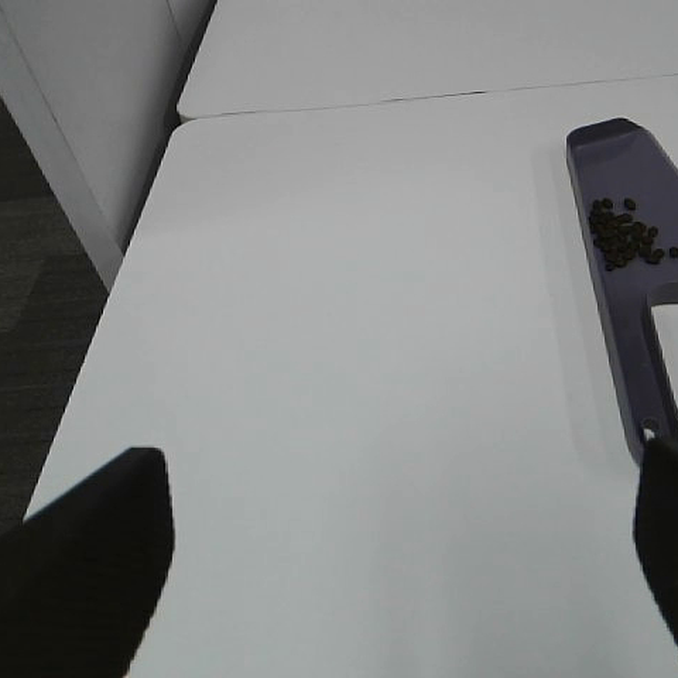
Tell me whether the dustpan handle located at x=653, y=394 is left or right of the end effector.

For the dustpan handle located at x=653, y=394, it's right.

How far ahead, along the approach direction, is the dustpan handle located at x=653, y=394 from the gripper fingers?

Roughly 10.6 in ahead of the tips.

